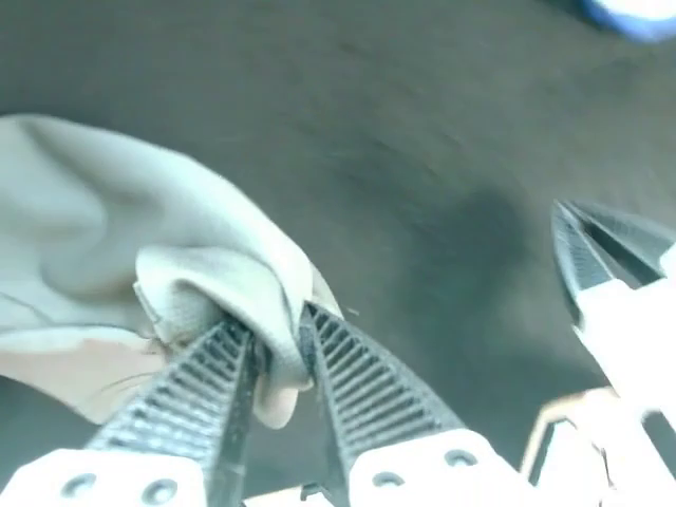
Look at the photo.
the spot at pixel 640,34 distance from lens (millimeters) = 280
the spot at pixel 640,34 to the spot at pixel 279,138 straight line (millimeters) = 236
the spot at pixel 186,147 vs the spot at pixel 358,454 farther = spot at pixel 186,147
the spot at pixel 279,138 distance to camera (millimeters) = 350
the spot at pixel 338,17 depth estimate (millimeters) = 341
